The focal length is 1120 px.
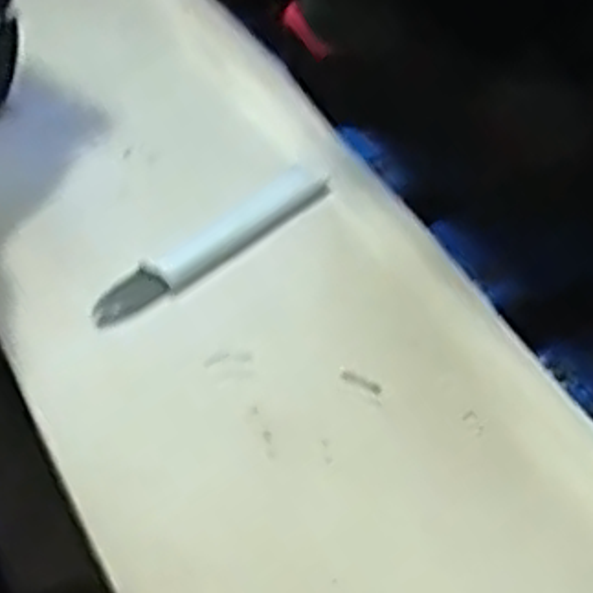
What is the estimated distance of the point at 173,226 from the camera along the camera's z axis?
25.89 inches

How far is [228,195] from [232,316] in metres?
0.10

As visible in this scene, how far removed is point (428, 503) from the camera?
51.4 centimetres

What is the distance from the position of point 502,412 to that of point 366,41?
383 mm

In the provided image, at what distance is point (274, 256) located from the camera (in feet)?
2.11

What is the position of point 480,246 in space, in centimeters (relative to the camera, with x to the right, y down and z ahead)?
(12.4, -3.3, 74.8)

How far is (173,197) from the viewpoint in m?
0.68

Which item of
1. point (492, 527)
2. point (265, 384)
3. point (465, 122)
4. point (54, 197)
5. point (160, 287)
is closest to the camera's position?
point (492, 527)

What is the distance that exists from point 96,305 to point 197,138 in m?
0.17

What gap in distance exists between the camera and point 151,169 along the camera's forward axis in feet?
2.35

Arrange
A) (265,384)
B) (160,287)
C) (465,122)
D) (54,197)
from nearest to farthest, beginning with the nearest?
1. (265,384)
2. (160,287)
3. (54,197)
4. (465,122)

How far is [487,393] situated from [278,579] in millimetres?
148

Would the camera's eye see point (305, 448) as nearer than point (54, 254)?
Yes

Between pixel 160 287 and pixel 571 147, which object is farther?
pixel 571 147

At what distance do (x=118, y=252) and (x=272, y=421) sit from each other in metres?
0.15

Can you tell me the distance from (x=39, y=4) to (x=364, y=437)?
51.2cm

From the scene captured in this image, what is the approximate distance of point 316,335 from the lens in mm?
596

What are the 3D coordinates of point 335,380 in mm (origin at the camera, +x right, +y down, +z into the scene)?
(20, 43, 574)

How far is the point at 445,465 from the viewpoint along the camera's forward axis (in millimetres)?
530

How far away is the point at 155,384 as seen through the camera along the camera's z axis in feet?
1.89

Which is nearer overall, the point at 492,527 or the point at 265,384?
the point at 492,527

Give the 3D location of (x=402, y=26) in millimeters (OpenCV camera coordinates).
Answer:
(79, -200, 821)

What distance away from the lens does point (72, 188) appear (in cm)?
69.6
